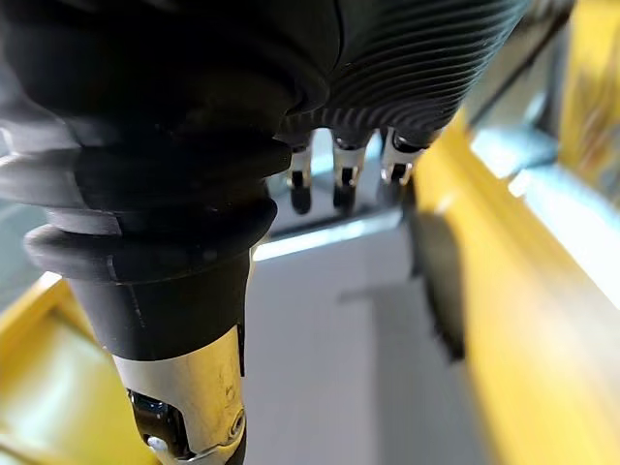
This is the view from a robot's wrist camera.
> Has pixel (74, 280) got more than 2 in of space between it and the camera?
yes
> From this vantage point, how far off is pixel (236, 327) (inches)?
approximately 3.1 in
> How far does pixel (249, 170) sit from pixel (146, 350) (inches)?
approximately 1.9 in
> Report the depth value at pixel (146, 350). Use inches.
approximately 2.8 in
> Checking: how far is pixel (249, 170) from my camera right now (inches)?
approximately 2.4 in
